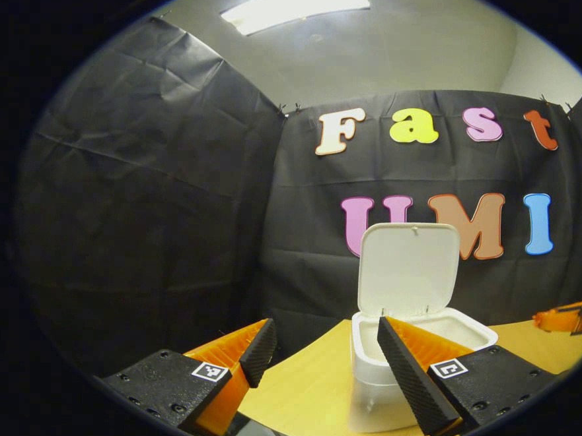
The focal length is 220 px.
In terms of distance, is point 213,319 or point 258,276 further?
point 258,276

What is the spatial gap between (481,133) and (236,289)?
1.327 metres

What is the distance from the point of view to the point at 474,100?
0.557 meters

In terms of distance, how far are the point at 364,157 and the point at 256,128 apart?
0.534 m

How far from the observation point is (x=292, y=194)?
1032 mm

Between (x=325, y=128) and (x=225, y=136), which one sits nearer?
(x=225, y=136)

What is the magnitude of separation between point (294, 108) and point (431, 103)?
2.693 feet

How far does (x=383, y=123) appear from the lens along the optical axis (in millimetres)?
835

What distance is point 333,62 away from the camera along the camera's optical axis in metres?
1.319

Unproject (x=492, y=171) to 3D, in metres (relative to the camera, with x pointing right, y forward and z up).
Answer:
(0.774, 0.513, 0.218)

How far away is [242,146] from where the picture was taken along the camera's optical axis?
0.839 metres

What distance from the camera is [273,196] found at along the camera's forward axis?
107.1 cm

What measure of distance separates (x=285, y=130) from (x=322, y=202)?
1.866 ft

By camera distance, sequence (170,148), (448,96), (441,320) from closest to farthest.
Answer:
(441,320)
(170,148)
(448,96)

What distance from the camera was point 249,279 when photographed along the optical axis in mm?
912

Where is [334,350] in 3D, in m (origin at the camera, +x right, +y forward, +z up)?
(0.108, 0.485, -0.439)

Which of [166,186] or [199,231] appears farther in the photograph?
[199,231]

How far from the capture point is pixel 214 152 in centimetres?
69.6

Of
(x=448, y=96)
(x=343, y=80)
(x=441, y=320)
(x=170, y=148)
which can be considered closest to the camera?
(x=441, y=320)

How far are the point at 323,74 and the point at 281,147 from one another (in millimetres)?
1151

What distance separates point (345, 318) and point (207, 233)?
27.41 inches

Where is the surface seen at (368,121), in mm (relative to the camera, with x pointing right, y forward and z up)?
(363, 877, 546)

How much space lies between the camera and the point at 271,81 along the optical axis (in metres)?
1.733
